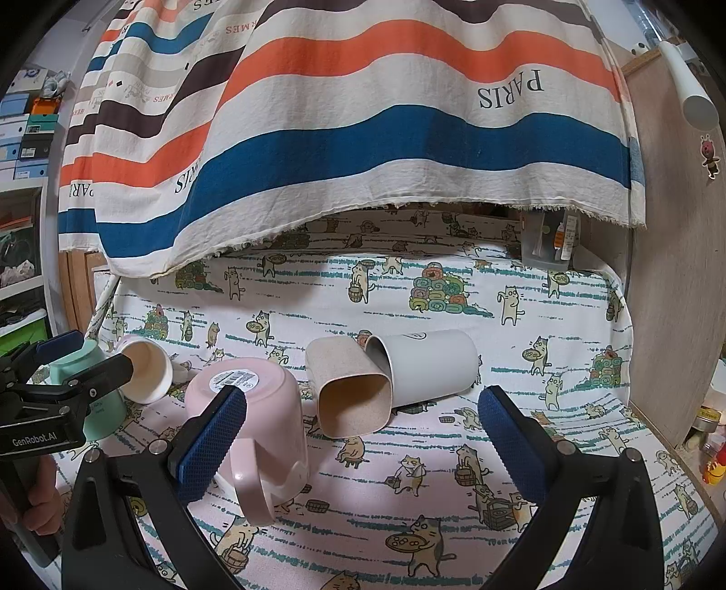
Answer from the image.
please estimate depth for the point at (359, 386)
Answer in millimeters.
301

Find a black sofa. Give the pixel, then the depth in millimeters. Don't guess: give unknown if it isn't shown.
unknown

What's the range from the camera to the point at (381, 524) in millimeters?
149

Between the point at (478, 147) and the beige cup @ (350, 390), what's the distance in millimeters? Don't guess: give unknown if it isn't shown.
350

